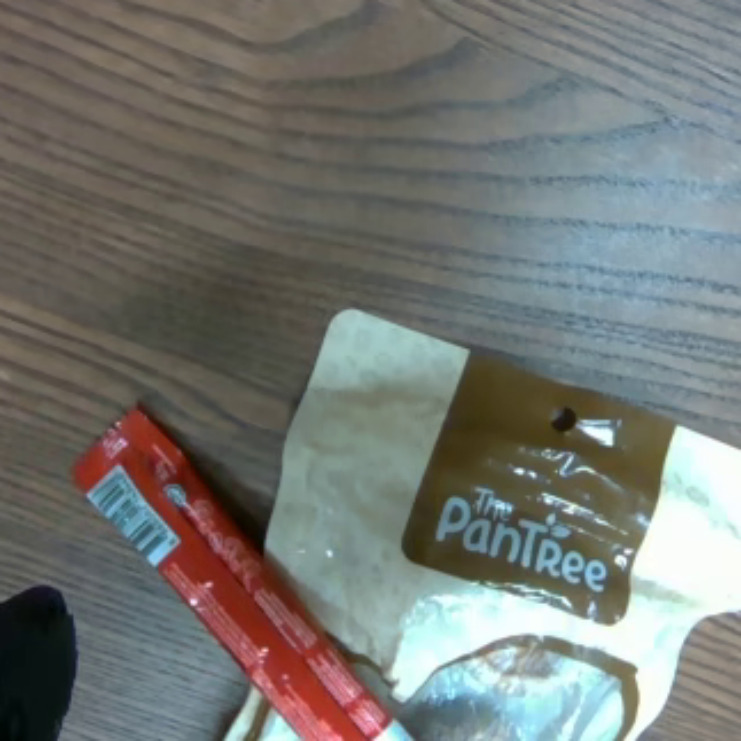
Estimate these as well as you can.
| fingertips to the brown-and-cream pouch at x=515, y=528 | 5.0 in |
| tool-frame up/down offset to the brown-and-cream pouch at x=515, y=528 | 2.6 in down |
